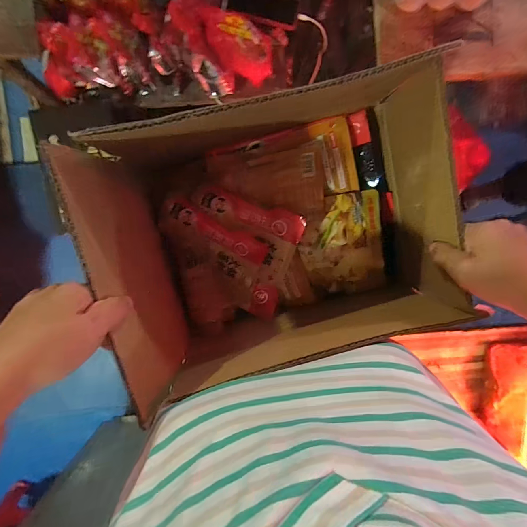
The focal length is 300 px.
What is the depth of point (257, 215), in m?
0.416
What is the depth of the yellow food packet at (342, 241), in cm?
45.5
